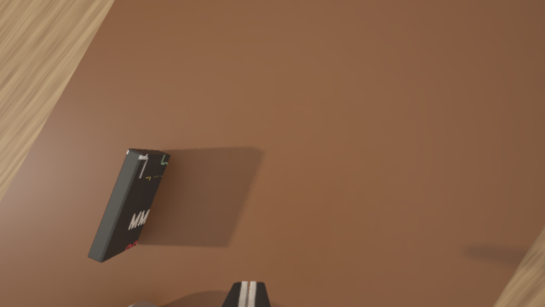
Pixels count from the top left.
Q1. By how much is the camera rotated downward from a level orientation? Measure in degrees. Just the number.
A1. 85

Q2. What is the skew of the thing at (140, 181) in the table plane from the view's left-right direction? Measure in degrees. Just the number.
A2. 69

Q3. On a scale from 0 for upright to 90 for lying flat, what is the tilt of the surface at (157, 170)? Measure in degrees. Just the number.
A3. 0

